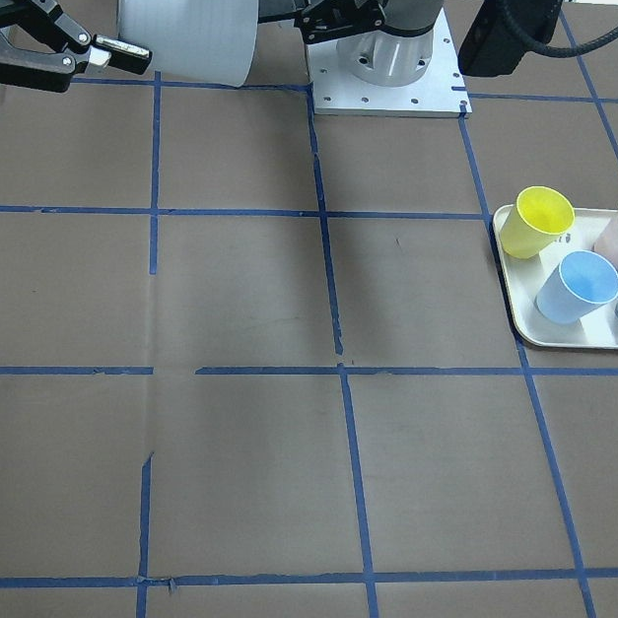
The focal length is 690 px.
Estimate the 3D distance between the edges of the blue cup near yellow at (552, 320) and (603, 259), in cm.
9.9
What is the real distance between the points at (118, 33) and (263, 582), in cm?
58.7
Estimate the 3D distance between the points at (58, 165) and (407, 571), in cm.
69.6
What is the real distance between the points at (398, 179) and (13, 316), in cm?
58.5
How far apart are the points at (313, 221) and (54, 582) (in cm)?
56.6
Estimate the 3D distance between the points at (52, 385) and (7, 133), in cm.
41.3
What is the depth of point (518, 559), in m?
0.762
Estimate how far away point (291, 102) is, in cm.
108.4
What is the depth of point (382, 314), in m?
0.906
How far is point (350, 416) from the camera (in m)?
0.834
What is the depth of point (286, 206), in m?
0.986
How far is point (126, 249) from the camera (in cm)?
94.0
